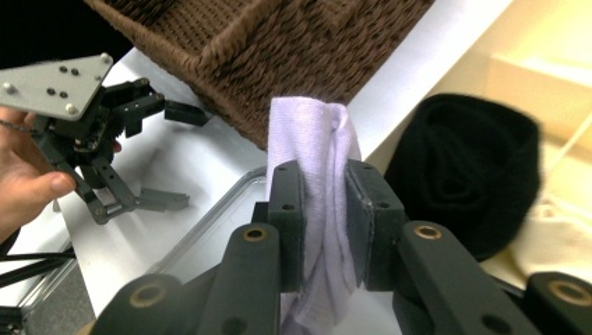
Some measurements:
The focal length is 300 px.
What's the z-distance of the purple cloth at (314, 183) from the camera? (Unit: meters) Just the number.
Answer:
0.096
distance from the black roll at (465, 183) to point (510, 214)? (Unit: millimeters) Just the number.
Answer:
20
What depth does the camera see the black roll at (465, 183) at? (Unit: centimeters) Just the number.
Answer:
13.0
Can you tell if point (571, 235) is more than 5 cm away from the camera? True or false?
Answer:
true
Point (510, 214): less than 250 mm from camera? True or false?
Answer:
true
